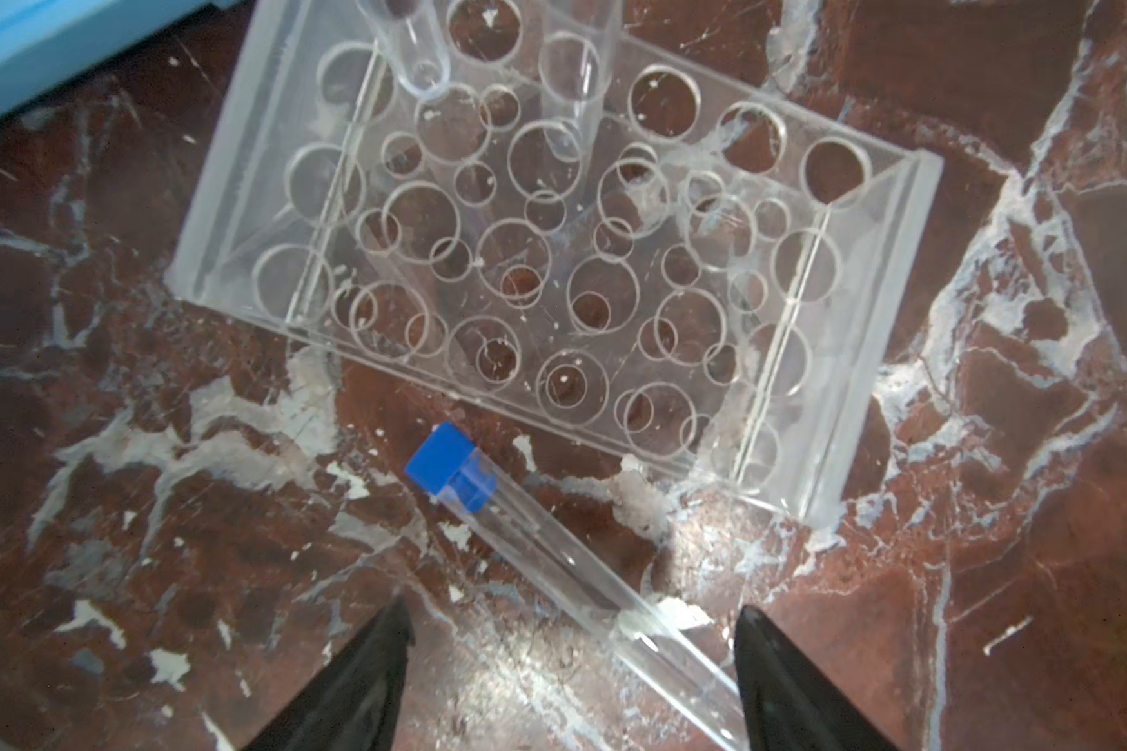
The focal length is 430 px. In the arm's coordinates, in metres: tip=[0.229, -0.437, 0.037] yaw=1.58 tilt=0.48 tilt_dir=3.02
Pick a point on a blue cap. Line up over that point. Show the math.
Blue cap: at (436, 468)
Where the gripper would land: (559, 581)
Offset right in the picture ≈ -0.030 m
Offset up in the picture ≈ 0.032 m
Picture right, in the arm's axes = (cos(yaw), sin(yaw)) = (cos(1.58), sin(1.58)) = (-0.009, 1.000)
Picture up, in the arm's axes = (-sin(yaw), cos(yaw)) = (-1.000, -0.009)
Move = offset right × picture right + offset up × picture up = -0.030 × (-0.009, 1.000) + 0.032 × (-1.000, -0.009) = (-0.032, -0.030) m
Target = tip + move = (0.229, -0.437) + (-0.032, -0.030) = (0.197, -0.467) m
Distance to move = √((-0.032)² + (-0.030)²) = 0.044 m
Already lined up (within 0.02 m)? 0.044 ≥ 0.02, so no
